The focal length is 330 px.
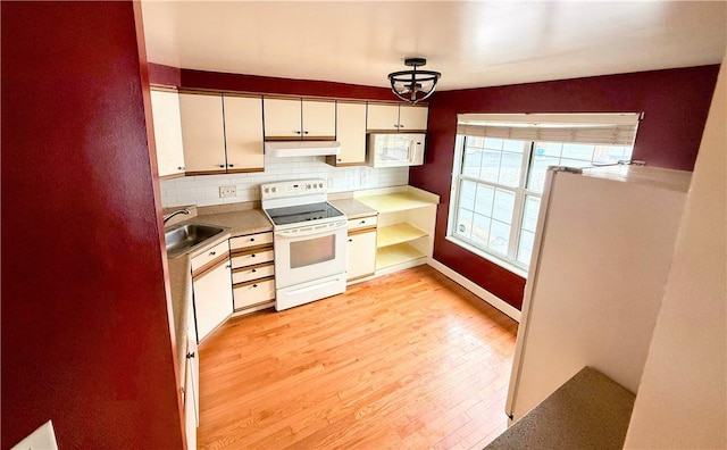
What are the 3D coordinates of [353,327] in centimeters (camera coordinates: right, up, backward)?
(-9, -98, -312)

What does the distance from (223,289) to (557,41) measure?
2903mm

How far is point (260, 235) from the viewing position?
9.97 ft

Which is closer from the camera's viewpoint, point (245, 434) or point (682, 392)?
point (682, 392)

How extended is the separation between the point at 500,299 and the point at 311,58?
2.87m

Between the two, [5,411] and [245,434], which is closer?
[5,411]

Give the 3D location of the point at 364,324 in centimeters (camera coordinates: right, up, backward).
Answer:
(1, -97, -317)

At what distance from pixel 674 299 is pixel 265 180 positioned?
342cm

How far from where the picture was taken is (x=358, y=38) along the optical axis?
1512mm

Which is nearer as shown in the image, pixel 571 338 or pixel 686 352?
pixel 686 352

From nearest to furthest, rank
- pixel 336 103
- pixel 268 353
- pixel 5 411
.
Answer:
pixel 5 411 < pixel 268 353 < pixel 336 103

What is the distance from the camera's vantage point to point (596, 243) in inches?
49.6

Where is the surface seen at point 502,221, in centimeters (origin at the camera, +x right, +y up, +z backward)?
(148, 4, -346)

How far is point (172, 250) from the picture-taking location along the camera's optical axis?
106 inches

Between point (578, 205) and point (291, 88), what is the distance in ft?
9.05

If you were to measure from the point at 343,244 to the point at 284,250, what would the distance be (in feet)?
2.12

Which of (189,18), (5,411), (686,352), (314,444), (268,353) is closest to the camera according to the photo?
(686,352)

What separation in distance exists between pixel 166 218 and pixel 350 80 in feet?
6.93

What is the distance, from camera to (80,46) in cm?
54

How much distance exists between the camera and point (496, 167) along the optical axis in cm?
345

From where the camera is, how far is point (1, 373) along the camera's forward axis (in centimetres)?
53

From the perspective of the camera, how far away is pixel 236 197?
3393 millimetres

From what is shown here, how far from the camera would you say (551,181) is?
140 centimetres
